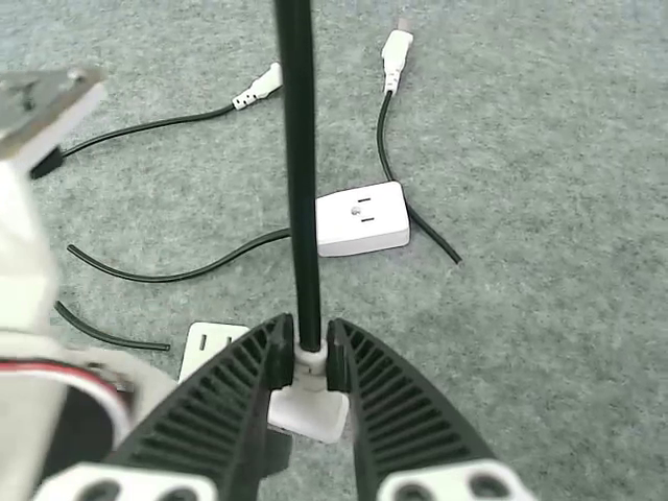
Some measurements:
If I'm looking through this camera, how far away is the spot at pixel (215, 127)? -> 30.3cm
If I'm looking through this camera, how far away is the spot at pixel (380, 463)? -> 8.2cm
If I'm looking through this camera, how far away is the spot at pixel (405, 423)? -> 9.0cm
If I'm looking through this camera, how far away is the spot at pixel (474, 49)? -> 31.8cm
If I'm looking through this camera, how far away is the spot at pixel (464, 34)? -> 32.5cm
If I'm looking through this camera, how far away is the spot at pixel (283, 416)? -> 13.1cm
